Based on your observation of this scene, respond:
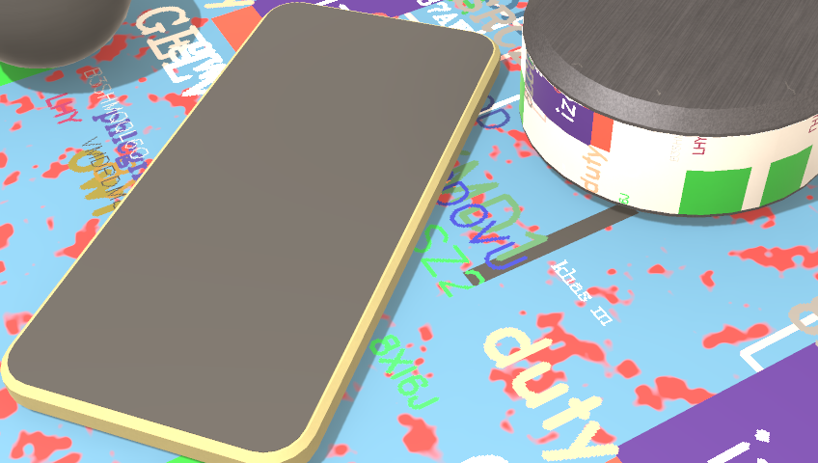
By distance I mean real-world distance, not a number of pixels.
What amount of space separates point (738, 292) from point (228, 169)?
0.13m

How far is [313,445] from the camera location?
22.3 centimetres

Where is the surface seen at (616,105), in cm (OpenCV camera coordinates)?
(4.9, -3.0, 25.2)

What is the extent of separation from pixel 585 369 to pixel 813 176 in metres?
0.08

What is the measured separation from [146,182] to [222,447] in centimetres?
8.5

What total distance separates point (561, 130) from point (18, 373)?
0.14 metres

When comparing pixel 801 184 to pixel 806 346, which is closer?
pixel 806 346

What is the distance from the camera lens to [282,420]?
223mm

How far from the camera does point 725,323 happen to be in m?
0.25

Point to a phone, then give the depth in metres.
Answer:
(260, 240), 0.260 metres

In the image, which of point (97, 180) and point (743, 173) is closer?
point (743, 173)

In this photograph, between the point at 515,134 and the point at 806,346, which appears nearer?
the point at 806,346

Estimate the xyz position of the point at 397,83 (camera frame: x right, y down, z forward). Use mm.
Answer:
(-3, -42, 301)

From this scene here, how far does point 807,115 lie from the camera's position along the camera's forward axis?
9.82 inches

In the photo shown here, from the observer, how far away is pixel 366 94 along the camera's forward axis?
0.980 ft

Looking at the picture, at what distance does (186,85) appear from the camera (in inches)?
12.53

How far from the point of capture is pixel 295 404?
0.23 metres

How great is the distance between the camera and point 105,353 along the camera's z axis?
238 millimetres
